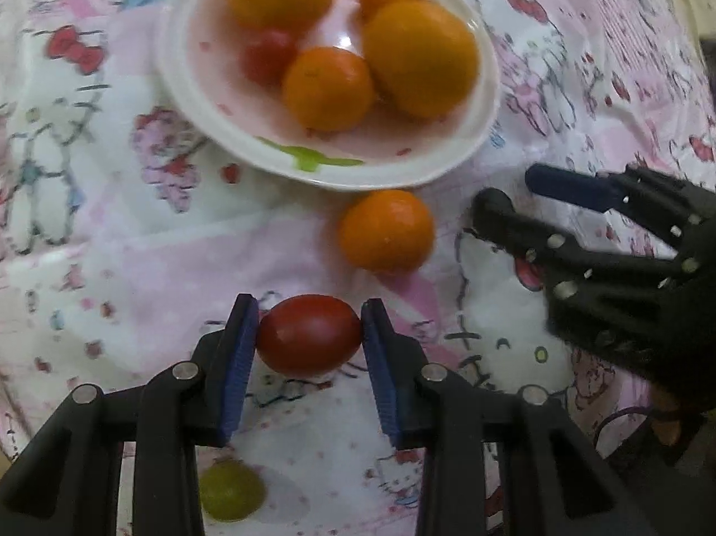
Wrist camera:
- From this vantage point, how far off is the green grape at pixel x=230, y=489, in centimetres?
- 10.9 cm.
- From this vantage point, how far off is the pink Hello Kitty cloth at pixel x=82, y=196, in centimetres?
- 13.5 cm.
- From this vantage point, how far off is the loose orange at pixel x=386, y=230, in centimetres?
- 13.7 cm.
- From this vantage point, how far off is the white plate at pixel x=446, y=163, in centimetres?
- 15.4 cm.
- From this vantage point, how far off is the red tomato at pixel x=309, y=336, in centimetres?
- 10.7 cm.
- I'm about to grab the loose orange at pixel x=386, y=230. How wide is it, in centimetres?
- 4.3 cm.
